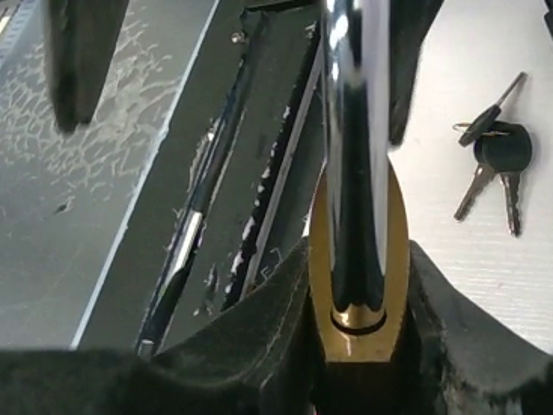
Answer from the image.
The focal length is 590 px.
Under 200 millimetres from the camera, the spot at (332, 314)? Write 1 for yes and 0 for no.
1
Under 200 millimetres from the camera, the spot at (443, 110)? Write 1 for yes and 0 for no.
0
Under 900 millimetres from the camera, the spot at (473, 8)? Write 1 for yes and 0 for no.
1
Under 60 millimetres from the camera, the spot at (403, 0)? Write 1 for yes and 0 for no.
0
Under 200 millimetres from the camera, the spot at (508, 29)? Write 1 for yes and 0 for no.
0
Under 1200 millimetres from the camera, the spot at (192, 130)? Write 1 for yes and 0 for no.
1
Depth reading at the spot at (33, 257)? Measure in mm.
532 millimetres
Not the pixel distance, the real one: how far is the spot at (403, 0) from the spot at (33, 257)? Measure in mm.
483 millimetres
